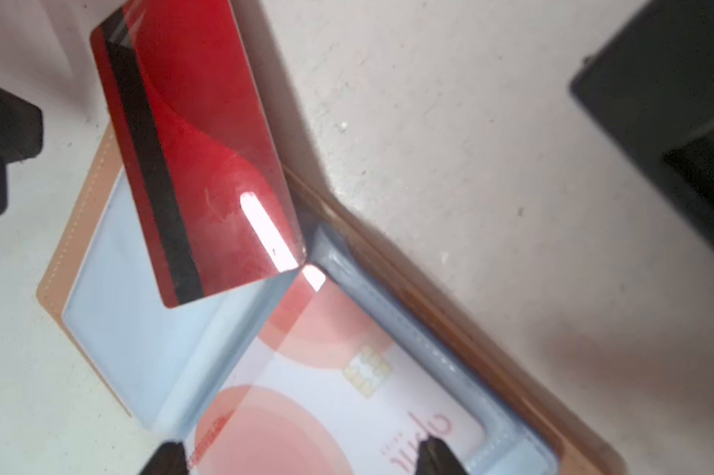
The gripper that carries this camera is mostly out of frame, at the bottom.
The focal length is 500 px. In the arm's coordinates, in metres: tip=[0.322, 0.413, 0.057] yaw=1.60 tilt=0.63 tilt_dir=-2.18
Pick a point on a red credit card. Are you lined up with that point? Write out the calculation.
Red credit card: pixel (223, 237)
Spot straight below the gripper: (360, 392)
Error right in the picture ≈ -0.040 m
Error up in the picture ≈ 0.032 m
Picture right, in the arm's axes = (cos(yaw), sin(yaw)) = (cos(1.60), sin(1.60)) = (-0.029, 1.000)
Picture up, in the arm's axes = (-sin(yaw), cos(yaw)) = (-1.000, -0.029)
Move = error right * picture right + error up * picture up = -0.040 * (-0.029, 1.000) + 0.032 * (-1.000, -0.029) = (-0.031, -0.041) m
New position = tip + move = (0.322, 0.413) + (-0.031, -0.041) = (0.291, 0.372) m
Distance to move = sqrt((-0.031)^2 + (-0.041)^2) = 0.051 m
Lined up (within 0.02 m)? 0.051 >= 0.02, so no
